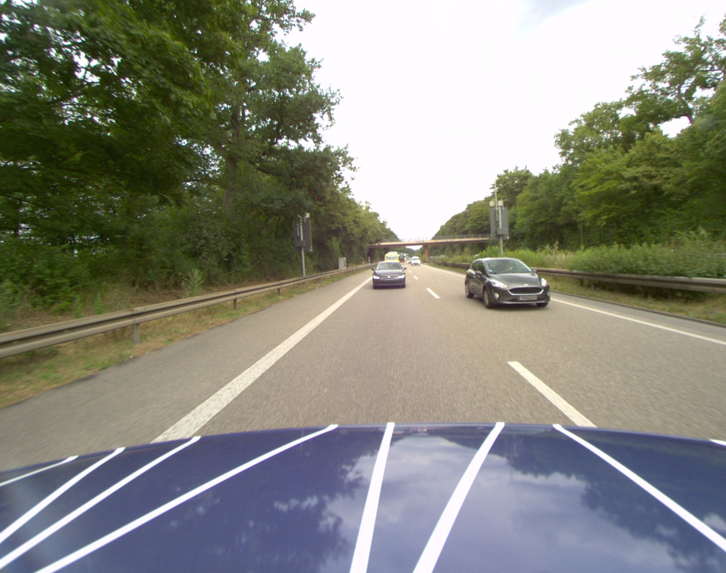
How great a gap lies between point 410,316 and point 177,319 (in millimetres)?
5713

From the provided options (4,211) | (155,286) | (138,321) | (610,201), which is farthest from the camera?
(610,201)

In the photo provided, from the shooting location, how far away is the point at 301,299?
14.5 metres

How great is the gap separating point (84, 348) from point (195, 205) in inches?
532

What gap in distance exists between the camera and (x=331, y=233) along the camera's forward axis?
3567cm

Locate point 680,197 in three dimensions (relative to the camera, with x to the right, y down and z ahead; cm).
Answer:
(2851, -794, 2603)

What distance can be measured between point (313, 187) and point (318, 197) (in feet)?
4.07

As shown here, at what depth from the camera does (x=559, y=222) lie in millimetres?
44543

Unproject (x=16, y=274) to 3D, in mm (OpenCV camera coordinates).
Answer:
(-8272, -323, 8605)

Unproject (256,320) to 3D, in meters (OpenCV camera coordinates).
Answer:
(-3.04, 0.96, 9.90)

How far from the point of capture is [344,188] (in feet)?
131

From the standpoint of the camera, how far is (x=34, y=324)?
8483 millimetres

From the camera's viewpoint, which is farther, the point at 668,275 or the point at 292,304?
the point at 292,304

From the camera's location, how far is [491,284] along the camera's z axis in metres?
10.2

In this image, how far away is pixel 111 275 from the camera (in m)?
12.5

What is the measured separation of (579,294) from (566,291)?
2.63ft

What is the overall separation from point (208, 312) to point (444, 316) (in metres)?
7.28

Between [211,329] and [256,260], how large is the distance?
12144mm

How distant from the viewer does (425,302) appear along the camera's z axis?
37.7 feet

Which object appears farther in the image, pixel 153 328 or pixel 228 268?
pixel 228 268

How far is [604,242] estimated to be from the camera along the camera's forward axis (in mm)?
34875

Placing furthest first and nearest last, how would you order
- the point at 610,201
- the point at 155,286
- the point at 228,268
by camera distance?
the point at 610,201 > the point at 228,268 > the point at 155,286

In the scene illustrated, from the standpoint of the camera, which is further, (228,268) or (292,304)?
(228,268)
